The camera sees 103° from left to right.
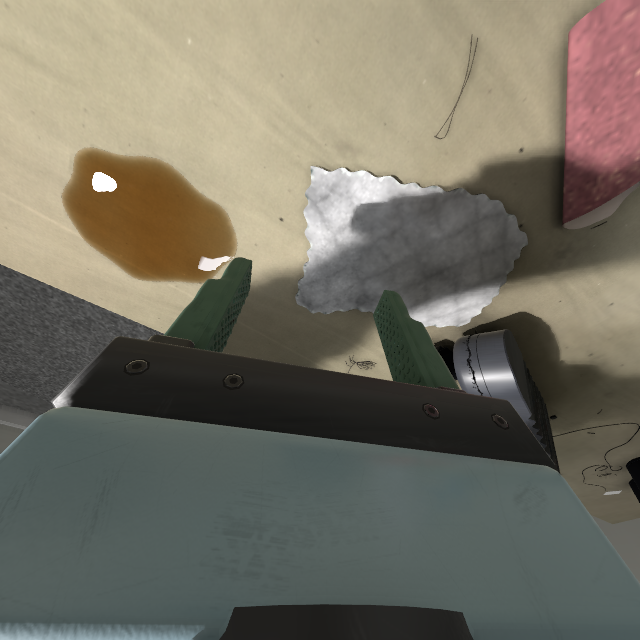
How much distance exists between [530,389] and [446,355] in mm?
88

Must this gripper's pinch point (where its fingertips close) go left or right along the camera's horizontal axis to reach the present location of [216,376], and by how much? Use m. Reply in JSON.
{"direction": "left", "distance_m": 0.022}

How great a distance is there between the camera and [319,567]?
0.118ft

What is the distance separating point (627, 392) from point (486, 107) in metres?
0.43

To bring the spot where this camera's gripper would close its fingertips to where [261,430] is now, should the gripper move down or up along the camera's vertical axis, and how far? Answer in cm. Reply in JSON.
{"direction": "down", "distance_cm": 4.1}

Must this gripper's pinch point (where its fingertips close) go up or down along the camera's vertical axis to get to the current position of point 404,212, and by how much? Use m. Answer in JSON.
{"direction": "up", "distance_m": 0.068}

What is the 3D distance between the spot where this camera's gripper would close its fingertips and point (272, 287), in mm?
104

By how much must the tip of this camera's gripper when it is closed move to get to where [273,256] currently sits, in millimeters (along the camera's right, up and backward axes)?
(-40, 39, -74)

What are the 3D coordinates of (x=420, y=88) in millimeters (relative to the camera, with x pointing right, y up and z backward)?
(64, 147, -160)

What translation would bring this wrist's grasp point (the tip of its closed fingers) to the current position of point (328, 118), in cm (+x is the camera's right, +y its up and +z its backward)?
(0.7, 11.7, -1.7)

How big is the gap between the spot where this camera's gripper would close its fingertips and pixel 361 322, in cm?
12.9

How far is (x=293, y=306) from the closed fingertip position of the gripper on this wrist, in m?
0.11

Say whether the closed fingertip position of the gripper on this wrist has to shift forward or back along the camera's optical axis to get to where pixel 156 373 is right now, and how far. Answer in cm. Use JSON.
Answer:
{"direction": "back", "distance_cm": 9.6}

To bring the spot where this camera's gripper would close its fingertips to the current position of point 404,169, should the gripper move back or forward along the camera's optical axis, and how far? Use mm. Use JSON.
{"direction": "forward", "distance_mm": 35}

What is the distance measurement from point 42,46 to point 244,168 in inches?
4.91

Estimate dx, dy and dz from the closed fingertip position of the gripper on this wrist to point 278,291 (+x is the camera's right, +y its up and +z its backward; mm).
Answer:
(-39, 10, -96)

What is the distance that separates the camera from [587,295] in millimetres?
251

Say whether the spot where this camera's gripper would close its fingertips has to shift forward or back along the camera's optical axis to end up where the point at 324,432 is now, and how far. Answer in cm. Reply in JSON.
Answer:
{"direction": "back", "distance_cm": 9.8}

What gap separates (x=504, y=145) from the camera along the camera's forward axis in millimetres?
178

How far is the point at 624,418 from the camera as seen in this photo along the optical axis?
378 mm
